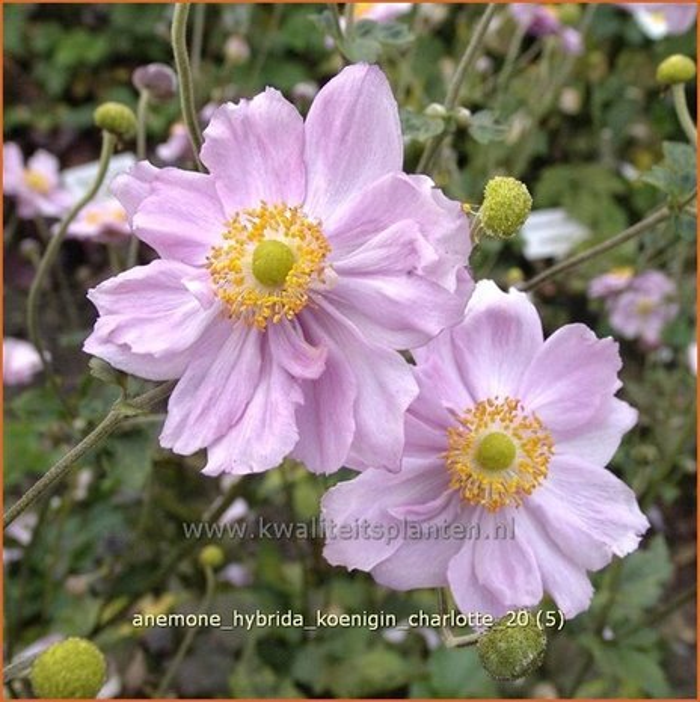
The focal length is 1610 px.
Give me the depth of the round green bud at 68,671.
It's 11.4 in away.
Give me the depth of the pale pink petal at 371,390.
It's 10.7 in away.
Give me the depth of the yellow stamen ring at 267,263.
It's 10.8 in away.
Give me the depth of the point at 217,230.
It's 11.1 in away.
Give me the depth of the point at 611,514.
It's 11.9 in away.
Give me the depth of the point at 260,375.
It's 11.1 in away.
